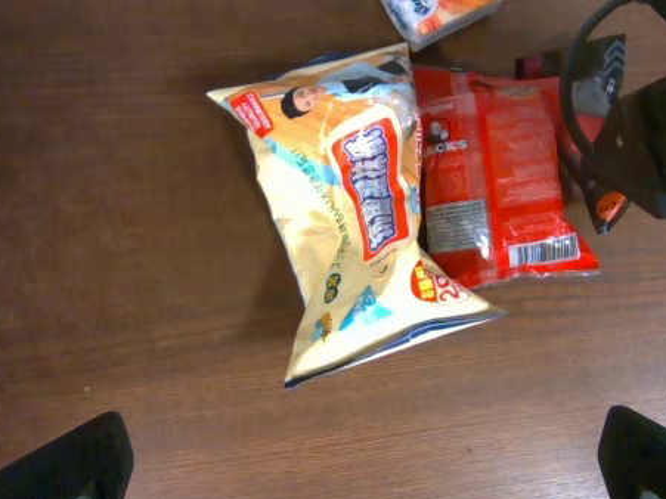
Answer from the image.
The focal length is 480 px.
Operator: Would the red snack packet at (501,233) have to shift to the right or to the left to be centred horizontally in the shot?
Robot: left
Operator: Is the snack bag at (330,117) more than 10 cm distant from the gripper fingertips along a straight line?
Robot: yes
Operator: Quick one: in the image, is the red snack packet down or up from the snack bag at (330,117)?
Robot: down
